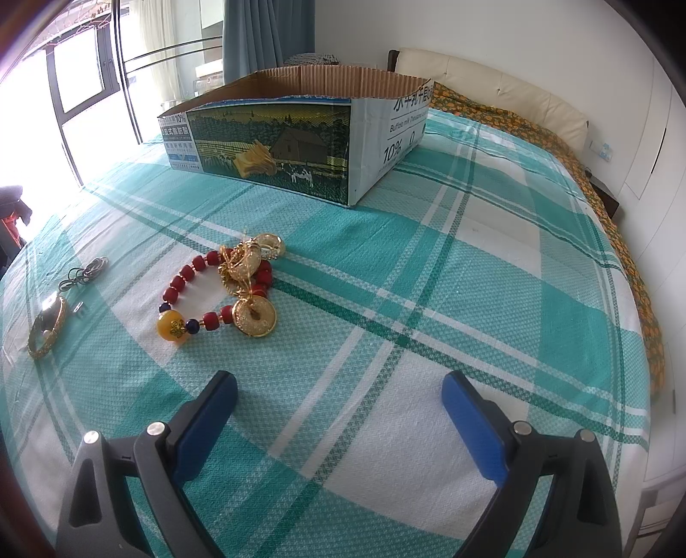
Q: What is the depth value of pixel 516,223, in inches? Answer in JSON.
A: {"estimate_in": 7.6}
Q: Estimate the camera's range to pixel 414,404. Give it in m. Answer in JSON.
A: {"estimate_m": 0.108}
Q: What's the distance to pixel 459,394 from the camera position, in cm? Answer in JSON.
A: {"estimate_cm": 9.3}
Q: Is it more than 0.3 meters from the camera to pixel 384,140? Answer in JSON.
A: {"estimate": false}
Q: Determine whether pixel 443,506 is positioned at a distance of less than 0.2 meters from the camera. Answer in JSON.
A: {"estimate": true}
